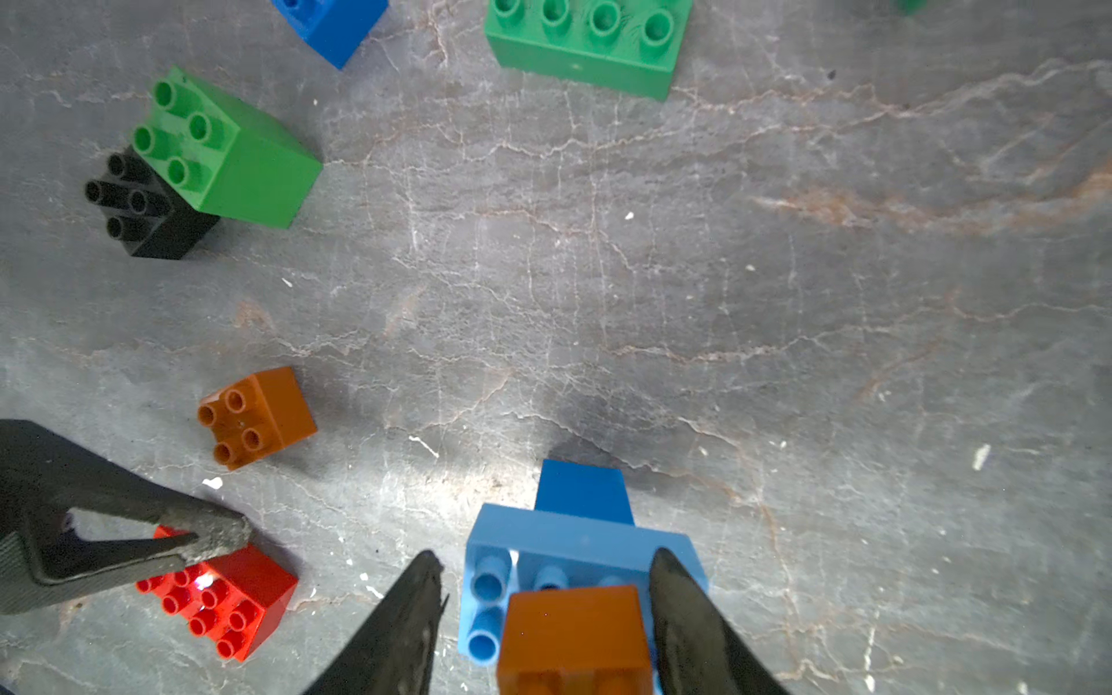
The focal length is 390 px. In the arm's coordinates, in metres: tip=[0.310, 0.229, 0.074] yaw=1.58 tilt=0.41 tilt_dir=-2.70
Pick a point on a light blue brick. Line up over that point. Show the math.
Light blue brick: at (573, 551)
Spot straight below the gripper: (547, 568)
Offset right in the image ≈ 0.005 m
Offset up in the image ≈ -0.002 m
Image right, in the arm's axes = (cos(yaw), sin(yaw)) = (cos(1.58), sin(1.58)) = (-0.009, 1.000)
Image up, in the arm's axes = (-sin(yaw), cos(yaw)) = (-1.000, -0.009)
Move = offset right * image right + offset up * image up = 0.005 * (-0.009, 1.000) + (-0.002) * (-1.000, -0.009) = (0.002, 0.005) m
Target = tip + move = (0.310, 0.229) + (0.002, 0.005) = (0.312, 0.234) m
Length of the move = sqrt(0.002^2 + 0.005^2) = 0.005 m
Lined up before moving (within 0.02 m)? 0.005 < 0.02, so yes
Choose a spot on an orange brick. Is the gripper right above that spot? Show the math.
Orange brick: at (256, 416)
Spot straight below the gripper: (547, 568)
Offset right in the image ≈ -0.132 m
Offset up in the image ≈ 0.016 m
Image right, in the arm's axes = (cos(yaw), sin(yaw)) = (cos(1.58), sin(1.58)) = (-0.009, 1.000)
Image up, in the arm's axes = (-sin(yaw), cos(yaw)) = (-1.000, -0.009)
Move = offset right * image right + offset up * image up = -0.132 * (-0.009, 1.000) + 0.016 * (-1.000, -0.009) = (-0.015, -0.132) m
Target = tip + move = (0.310, 0.229) + (-0.015, -0.132) = (0.295, 0.097) m
Length of the move = sqrt((-0.015)^2 + (-0.132)^2) = 0.133 m
Lined up (within 0.02 m)? 0.133 >= 0.02, so no
